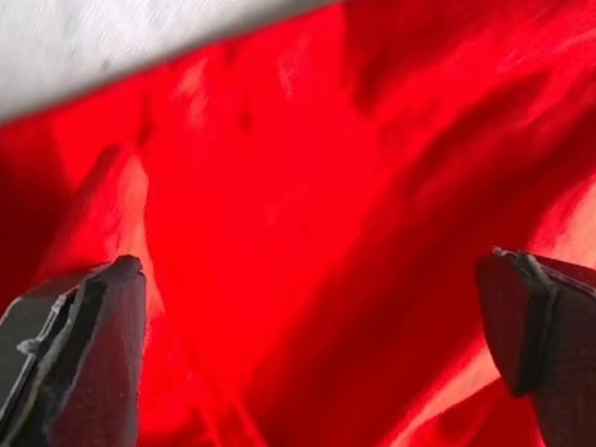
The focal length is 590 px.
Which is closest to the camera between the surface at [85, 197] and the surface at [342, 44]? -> surface at [85, 197]
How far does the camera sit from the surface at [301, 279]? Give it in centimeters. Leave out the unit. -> 13.7
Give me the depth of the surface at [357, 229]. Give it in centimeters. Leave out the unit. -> 13.9
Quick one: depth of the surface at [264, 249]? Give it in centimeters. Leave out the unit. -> 13.2
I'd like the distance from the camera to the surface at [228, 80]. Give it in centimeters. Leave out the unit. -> 12.2
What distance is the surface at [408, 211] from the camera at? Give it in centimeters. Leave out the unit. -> 14.0
